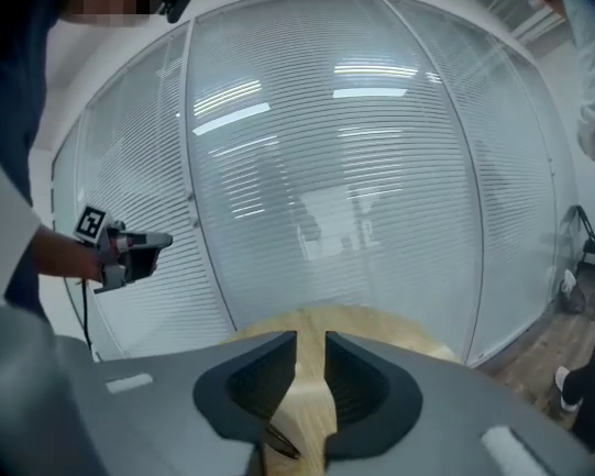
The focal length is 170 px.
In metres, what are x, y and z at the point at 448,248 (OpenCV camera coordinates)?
(0.570, 0.032, 0.489)

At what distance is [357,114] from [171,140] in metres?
0.724

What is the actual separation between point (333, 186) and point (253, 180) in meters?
0.265

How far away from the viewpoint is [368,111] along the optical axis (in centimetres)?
47.8

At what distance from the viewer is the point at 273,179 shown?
0.534 m

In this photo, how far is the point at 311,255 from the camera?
0.545 meters

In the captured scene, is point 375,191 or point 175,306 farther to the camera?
point 175,306

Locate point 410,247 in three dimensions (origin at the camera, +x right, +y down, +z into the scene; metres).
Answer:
(0.397, 0.030, 0.507)

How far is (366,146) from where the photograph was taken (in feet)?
1.616

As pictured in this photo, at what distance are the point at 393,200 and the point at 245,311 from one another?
2.202ft

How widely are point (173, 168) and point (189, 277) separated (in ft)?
1.436

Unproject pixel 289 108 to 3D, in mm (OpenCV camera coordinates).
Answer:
(-33, -451, 504)

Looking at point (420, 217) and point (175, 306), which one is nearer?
point (420, 217)

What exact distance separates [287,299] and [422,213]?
574 millimetres

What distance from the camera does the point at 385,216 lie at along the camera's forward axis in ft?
1.665

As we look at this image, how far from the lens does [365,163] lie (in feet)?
1.636

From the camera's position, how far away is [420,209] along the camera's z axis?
0.491 m

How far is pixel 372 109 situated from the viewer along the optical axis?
18.70 inches

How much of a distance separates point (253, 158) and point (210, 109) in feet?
0.982

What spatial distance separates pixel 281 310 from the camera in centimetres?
57.9
